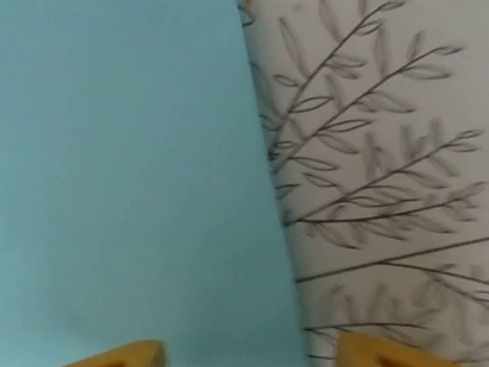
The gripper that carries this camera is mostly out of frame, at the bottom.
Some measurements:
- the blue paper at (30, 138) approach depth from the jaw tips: 2.2 cm
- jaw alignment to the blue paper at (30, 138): left 4.1 cm, up 3.2 cm
